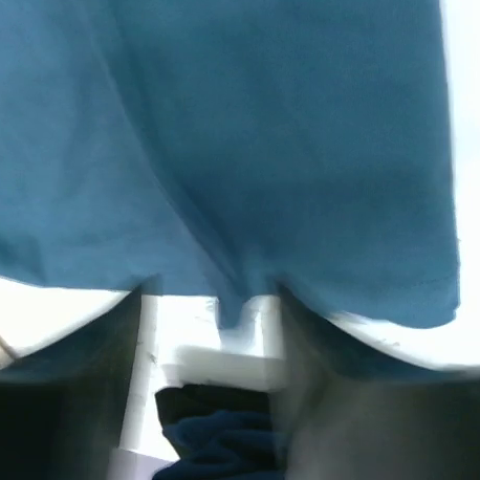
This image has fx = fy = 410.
Fingertips to the blue fabric at [219, 134]: how far? A rough figure will do. Write numbers in words.
Six centimetres
Distance, please: fingertips to the blue cloth at [233, 443]. A rough figure will do. Write numbers in words.
Eleven centimetres
